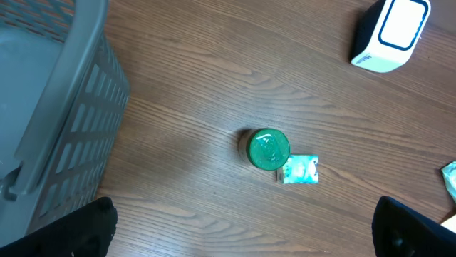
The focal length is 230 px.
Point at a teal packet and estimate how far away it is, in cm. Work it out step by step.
Pixel: (298, 171)
Edge pixels: (297, 155), (297, 183)
Size in the image = 183 - 155 = 28 px
Actual size: about 5.0 cm
Distance = focal length * actual size / size in the image = 230 * 5.0 / 28 = 41.1 cm
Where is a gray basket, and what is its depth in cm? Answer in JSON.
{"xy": [65, 88], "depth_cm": 13.3}
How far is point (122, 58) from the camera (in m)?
0.404
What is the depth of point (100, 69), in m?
0.211
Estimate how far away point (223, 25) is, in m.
0.435
